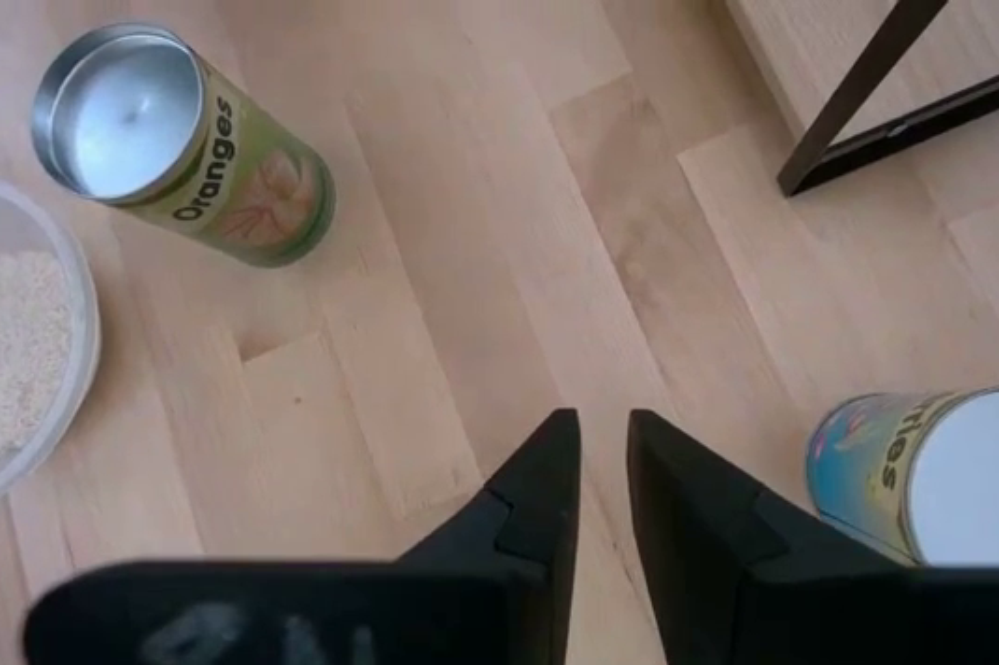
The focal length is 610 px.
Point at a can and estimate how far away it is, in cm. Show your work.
Pixel: (159, 142)
Edges: (157, 224), (218, 71)
Apparent size = √((218 - 157)² + (224 - 71)²) = 165 px
Actual size ≈ 6.1 cm
Depth = focal length · actual size / apparent size = 610 · 6.1 / 165 = 22.6 cm
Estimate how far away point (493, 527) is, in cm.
6.2
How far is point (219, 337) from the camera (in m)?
0.303
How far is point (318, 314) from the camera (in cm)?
29.7
